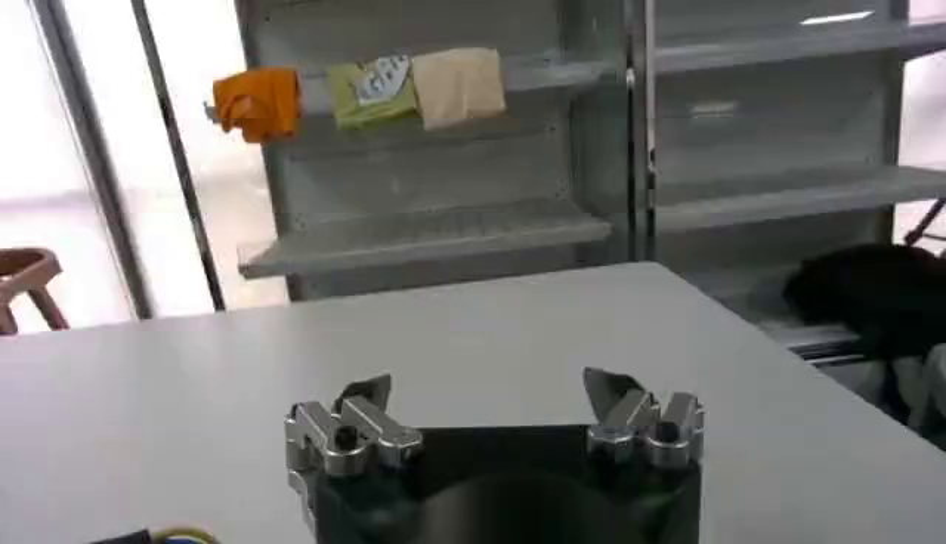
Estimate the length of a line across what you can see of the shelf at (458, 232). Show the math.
True size ≈ 91.7 cm
Opposite edges: (241, 256), (597, 217)
Size in pixels = √((597 - 241)² + (256 - 217)²) = 358 px
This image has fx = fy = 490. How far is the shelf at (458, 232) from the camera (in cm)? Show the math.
Distance = focal length × true size / size in pixels = 490 × 91.7 / 358 = 125.5 cm
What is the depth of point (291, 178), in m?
1.487
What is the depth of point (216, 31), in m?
1.565
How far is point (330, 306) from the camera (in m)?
0.628
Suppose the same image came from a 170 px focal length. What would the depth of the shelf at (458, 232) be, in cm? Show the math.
Distance = focal length × true size / size in pixels = 170 × 91.7 / 358 = 43.5 cm
